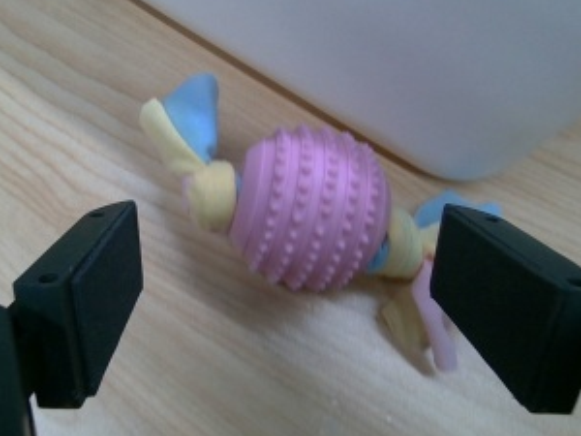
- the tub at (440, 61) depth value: 141 mm
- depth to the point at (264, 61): 189 mm
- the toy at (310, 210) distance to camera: 124 mm
